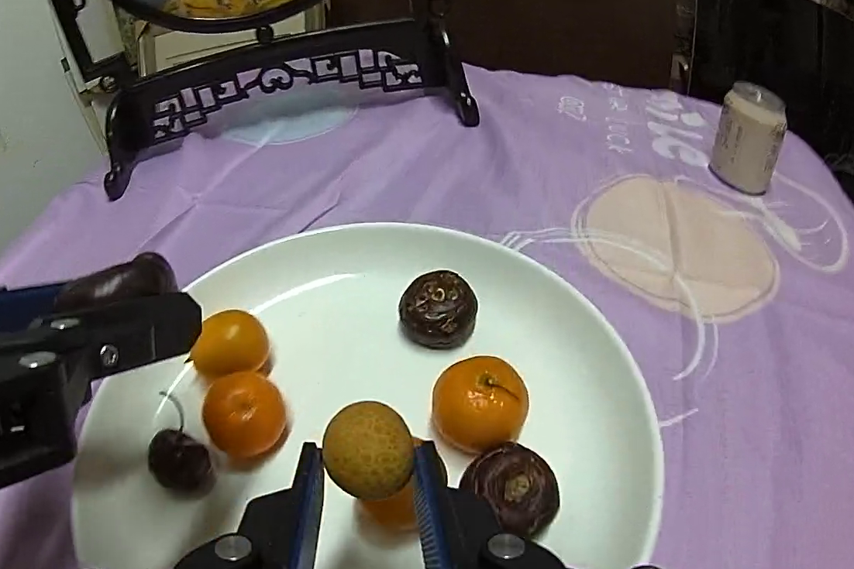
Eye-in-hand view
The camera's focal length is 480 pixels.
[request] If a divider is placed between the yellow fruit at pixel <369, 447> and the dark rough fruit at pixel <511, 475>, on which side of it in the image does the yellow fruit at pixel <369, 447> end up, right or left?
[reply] Left.
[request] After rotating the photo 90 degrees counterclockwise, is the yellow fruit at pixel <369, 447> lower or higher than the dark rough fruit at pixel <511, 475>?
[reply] Lower.
